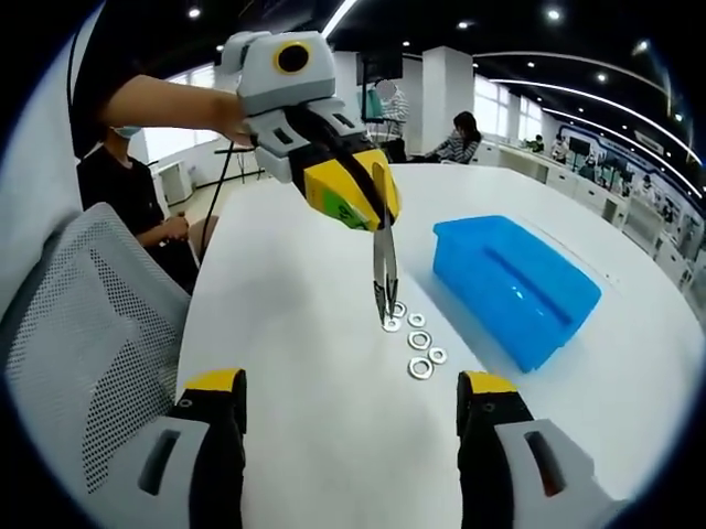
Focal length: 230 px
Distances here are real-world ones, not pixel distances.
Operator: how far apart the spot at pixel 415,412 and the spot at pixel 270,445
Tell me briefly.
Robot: They're about 94 mm apart.
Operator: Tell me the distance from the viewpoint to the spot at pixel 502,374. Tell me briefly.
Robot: Depth: 140 mm.
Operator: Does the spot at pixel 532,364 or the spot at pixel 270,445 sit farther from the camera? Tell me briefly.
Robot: My answer is the spot at pixel 532,364.
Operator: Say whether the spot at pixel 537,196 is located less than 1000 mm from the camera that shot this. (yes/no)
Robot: yes
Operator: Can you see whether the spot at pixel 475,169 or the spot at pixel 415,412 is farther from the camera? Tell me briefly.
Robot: The spot at pixel 475,169 is more distant.
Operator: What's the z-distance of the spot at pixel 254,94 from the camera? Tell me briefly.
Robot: Close to 118 mm.
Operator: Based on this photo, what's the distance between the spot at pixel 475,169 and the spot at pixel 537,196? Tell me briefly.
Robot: roughly 285 mm
